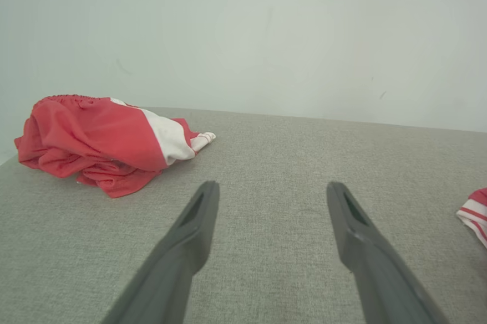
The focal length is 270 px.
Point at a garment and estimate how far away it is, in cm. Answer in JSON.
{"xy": [96, 138], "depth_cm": 24.0}
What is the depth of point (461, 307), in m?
0.18
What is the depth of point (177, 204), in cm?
25.0
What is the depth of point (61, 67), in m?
0.60
